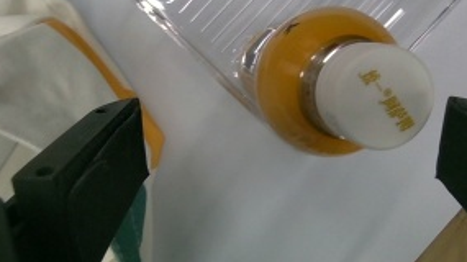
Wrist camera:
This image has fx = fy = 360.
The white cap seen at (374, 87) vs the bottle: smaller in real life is the white cap.
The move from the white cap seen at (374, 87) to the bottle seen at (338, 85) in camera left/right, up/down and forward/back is 10 millimetres to the left, 0 millimetres up and 0 millimetres forward.
